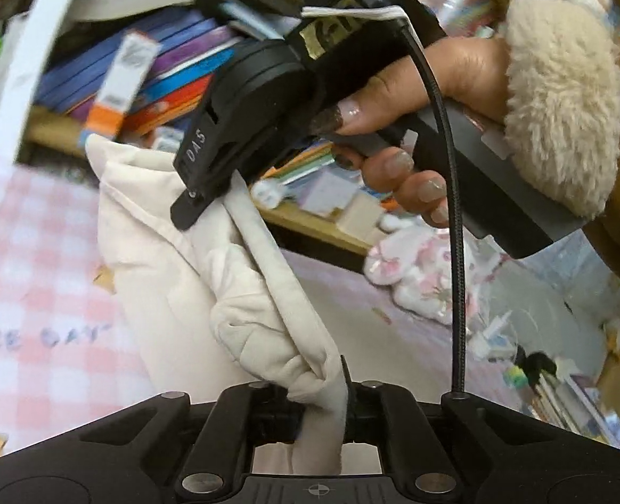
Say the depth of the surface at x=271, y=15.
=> Looks like 44.3 centimeters.
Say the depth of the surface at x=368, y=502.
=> Looks like 5.2 centimeters.
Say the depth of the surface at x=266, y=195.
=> Looks like 56.4 centimeters.
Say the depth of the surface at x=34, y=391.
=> Looks like 19.8 centimeters.
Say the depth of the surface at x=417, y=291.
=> Looks like 63.2 centimeters.
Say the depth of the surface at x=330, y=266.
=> Looks like 63.0 centimeters.
